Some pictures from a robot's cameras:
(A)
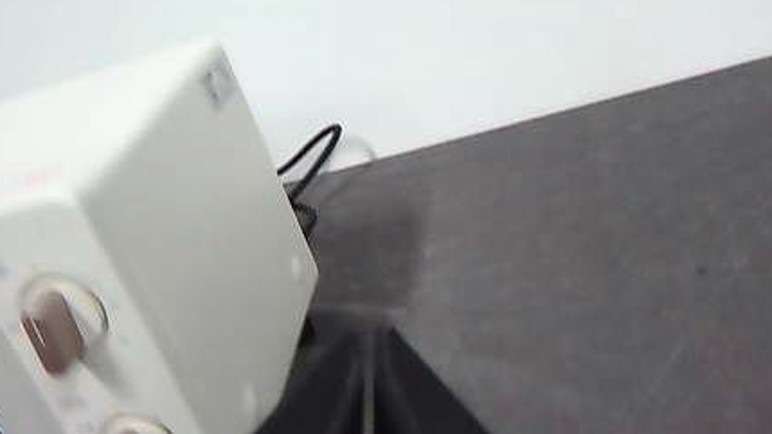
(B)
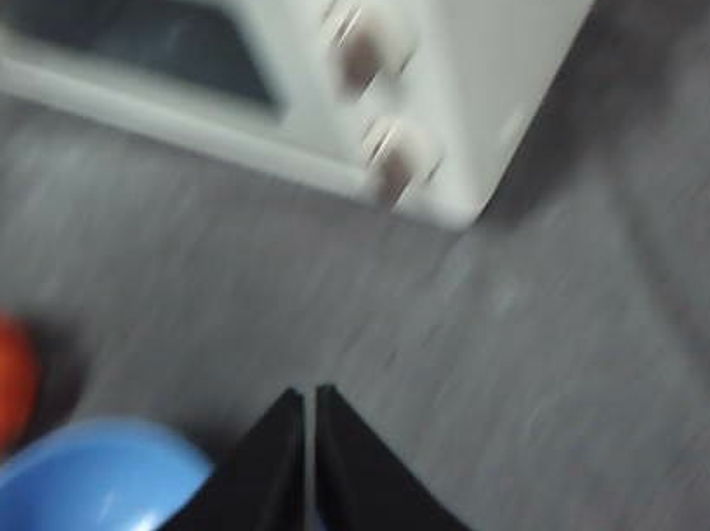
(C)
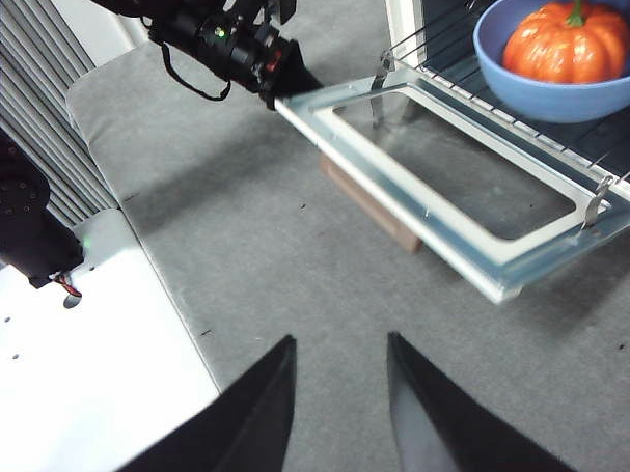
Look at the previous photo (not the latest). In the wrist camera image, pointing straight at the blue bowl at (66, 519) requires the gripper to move down.
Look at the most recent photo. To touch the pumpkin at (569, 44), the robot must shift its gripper 15.6 centimetres to the right, 7.9 centimetres up and 24.1 centimetres forward.
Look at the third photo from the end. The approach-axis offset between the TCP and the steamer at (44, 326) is 17.2 centimetres.
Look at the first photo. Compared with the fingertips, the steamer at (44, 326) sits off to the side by 12.6 centimetres to the left.
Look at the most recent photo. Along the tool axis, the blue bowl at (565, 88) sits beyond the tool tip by 20.1 centimetres.
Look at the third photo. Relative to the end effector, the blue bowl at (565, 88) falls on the right.
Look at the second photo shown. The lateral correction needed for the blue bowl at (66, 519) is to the left.
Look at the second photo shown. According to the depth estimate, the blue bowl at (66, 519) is 36.9 centimetres from the camera.
